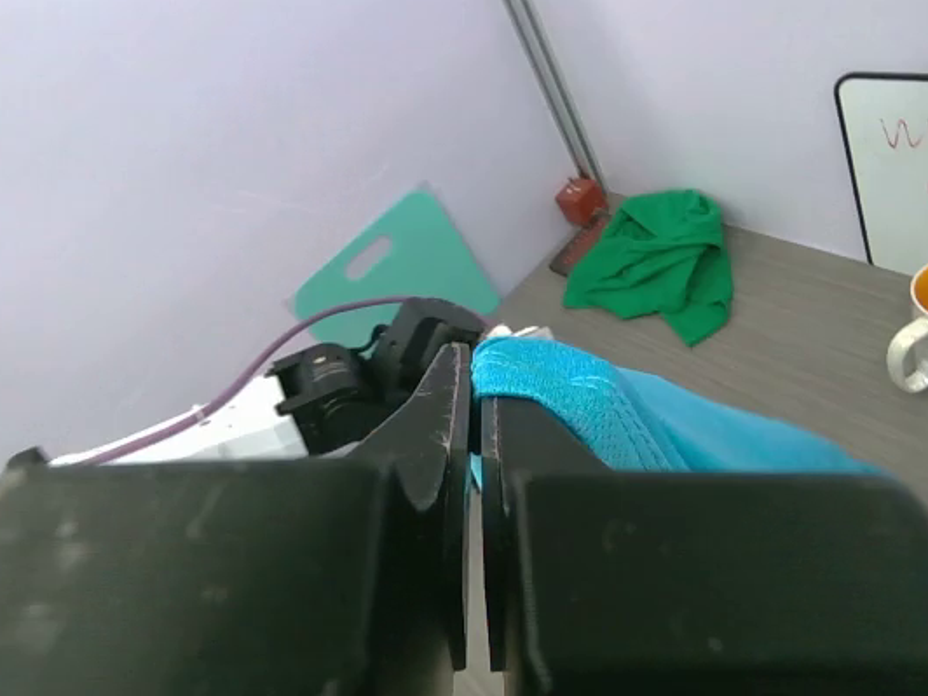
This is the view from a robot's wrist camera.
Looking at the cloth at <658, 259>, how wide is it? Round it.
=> 20 centimetres
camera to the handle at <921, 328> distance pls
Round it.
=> 64 centimetres
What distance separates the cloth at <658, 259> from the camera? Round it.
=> 93 centimetres
